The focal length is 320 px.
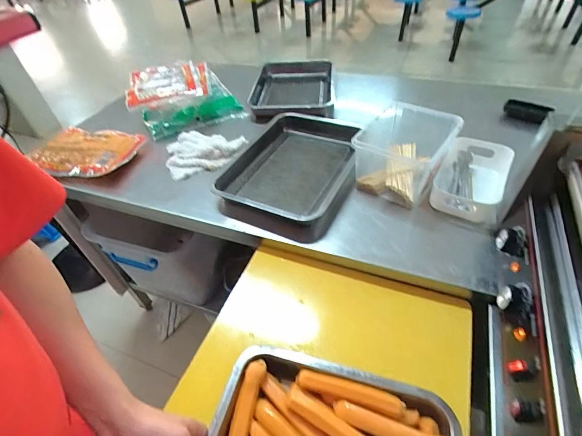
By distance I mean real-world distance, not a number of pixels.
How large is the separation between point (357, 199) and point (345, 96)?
68.6 centimetres

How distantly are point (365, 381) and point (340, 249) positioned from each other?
24.2 cm

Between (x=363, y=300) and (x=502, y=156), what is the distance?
1.518 ft

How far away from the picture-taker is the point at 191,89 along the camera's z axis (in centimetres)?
87.7

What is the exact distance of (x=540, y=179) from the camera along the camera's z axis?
0.50 meters

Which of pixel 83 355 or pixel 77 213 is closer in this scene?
pixel 83 355

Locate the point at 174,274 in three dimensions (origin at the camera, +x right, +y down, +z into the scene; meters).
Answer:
(-0.398, 0.195, 1.104)

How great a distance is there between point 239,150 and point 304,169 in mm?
177

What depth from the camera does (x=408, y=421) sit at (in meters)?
0.42

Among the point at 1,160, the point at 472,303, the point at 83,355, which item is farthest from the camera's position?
the point at 472,303

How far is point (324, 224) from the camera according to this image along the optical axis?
0.66 metres

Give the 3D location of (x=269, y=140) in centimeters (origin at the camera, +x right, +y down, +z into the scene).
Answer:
(-5.9, -21.3, 88.0)

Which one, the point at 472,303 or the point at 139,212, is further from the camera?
the point at 139,212

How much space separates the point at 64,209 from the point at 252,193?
0.69 m

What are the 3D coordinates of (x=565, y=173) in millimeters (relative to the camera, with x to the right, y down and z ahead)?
(398, -65, 468)

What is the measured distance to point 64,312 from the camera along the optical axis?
339 millimetres

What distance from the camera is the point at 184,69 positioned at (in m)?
1.00

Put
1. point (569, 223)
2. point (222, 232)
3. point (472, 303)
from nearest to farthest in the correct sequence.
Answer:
point (569, 223), point (472, 303), point (222, 232)

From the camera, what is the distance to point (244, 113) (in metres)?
1.00

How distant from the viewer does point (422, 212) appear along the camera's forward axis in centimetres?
69.7

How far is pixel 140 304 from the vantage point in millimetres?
1451

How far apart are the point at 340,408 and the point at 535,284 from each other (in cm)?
31.3

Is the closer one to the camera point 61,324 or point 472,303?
point 61,324
